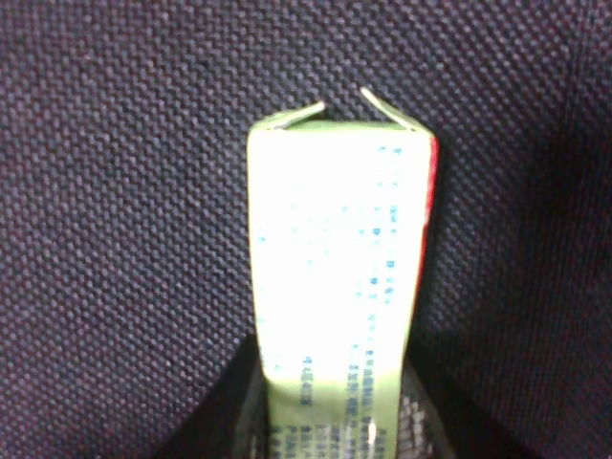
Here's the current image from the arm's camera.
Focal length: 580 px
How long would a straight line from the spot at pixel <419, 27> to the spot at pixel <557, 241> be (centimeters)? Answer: 5.0 centimetres
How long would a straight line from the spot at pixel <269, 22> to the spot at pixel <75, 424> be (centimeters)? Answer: 7.0 centimetres
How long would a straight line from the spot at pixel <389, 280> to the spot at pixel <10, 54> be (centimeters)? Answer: 7.1 centimetres
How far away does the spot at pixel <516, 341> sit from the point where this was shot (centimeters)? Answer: 12.2 centimetres
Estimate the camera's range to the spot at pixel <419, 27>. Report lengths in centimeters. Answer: 9.9 centimetres
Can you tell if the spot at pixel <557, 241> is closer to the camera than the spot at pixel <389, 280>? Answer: No
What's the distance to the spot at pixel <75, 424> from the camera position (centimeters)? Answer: 8.9 centimetres
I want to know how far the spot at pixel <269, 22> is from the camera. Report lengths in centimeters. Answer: 9.7 centimetres
